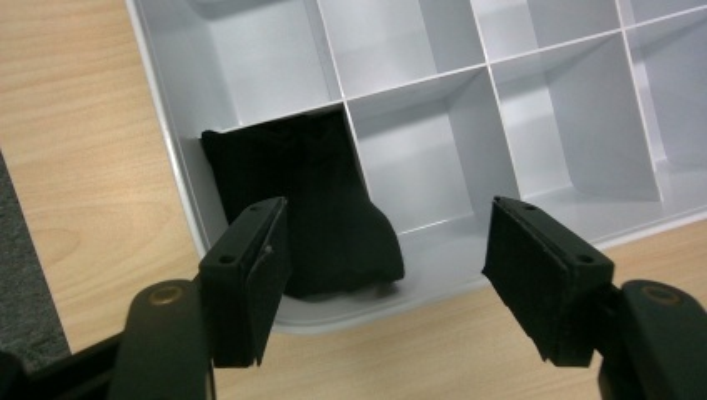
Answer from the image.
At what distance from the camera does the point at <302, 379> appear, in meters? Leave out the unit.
0.203
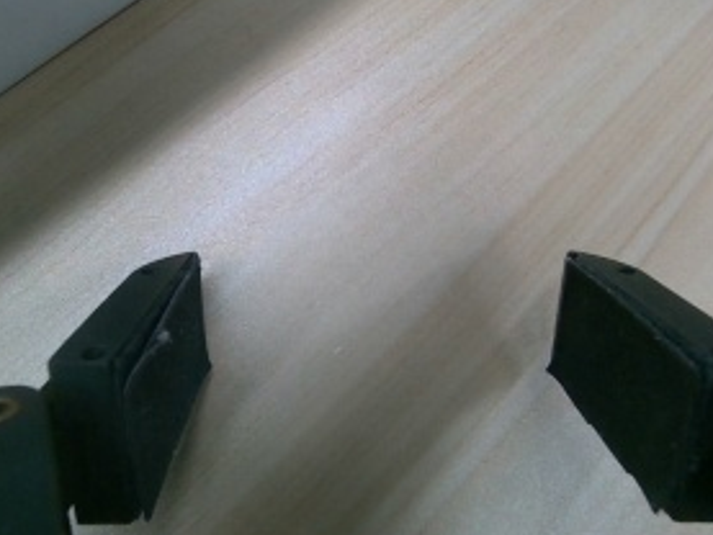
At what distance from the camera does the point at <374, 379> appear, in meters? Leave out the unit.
0.107
